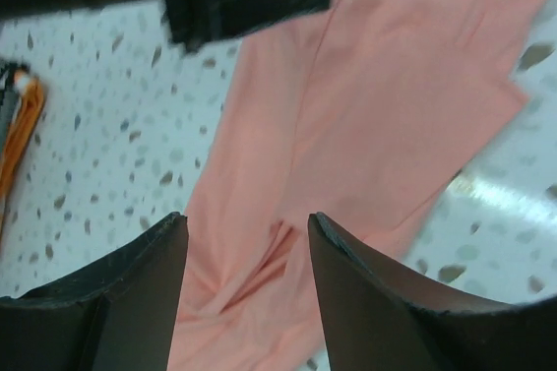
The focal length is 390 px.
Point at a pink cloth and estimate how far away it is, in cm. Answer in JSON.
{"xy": [363, 101], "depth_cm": 33.2}
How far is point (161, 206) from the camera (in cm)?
42.6
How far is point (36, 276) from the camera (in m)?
0.518
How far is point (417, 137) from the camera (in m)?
0.308
